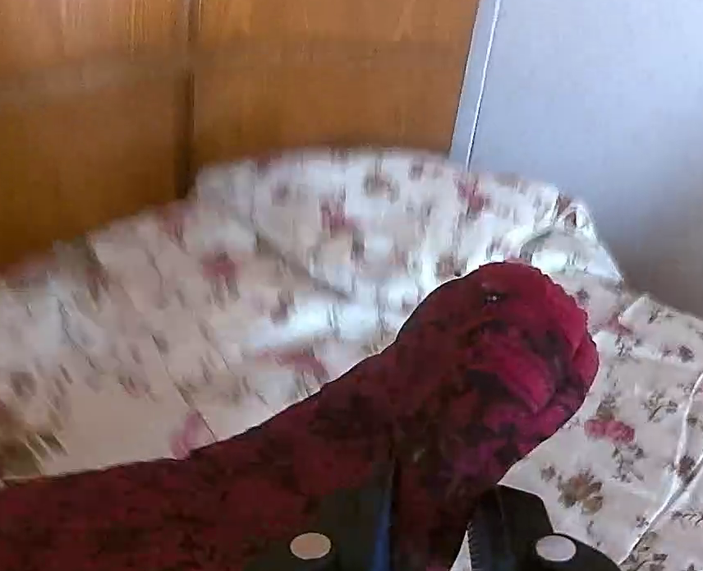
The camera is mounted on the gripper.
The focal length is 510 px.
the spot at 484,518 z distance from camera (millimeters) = 86
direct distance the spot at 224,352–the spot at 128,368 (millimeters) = 61
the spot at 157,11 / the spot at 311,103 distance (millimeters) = 196
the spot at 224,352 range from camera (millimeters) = 302
